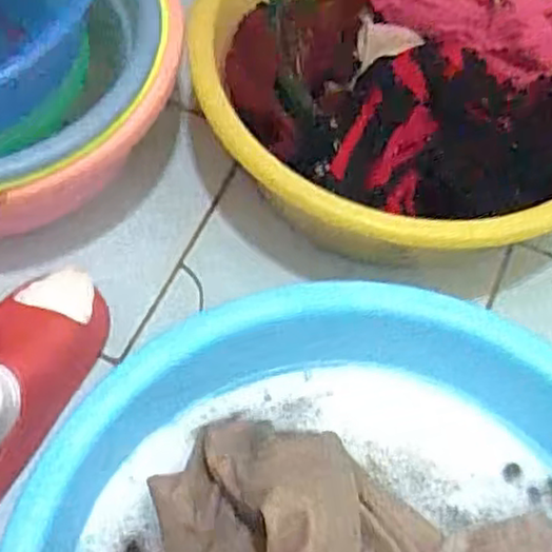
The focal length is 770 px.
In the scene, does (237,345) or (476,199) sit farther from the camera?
(476,199)

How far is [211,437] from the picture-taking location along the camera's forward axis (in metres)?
0.508

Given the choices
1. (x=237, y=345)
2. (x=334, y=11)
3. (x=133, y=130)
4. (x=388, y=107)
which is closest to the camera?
(x=237, y=345)

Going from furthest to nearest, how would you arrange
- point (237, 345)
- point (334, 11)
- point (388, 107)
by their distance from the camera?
point (334, 11) → point (388, 107) → point (237, 345)

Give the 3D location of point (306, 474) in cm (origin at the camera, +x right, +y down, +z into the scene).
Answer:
(1.8, 12.0, 45.8)

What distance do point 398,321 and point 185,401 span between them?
0.161 meters

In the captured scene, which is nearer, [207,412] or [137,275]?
[207,412]

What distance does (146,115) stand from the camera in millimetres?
695

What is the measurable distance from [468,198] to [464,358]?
0.895 ft

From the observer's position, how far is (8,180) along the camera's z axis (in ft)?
2.031

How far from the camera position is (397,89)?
2.534ft

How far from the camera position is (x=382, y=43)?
842mm

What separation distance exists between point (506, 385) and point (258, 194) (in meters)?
0.349

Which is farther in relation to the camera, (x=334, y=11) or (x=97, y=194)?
(x=334, y=11)

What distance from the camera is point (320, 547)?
0.431 metres

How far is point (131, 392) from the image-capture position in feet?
1.677

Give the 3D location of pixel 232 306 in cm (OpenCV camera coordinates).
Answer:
(-3.0, 2.1, 53.2)

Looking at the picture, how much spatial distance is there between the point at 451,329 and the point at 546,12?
450 mm

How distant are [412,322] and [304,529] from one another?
0.592 feet

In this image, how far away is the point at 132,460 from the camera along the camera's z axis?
0.537 meters

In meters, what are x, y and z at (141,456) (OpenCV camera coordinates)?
(-0.096, 0.129, 0.540)

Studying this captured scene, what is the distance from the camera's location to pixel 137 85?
2.204ft
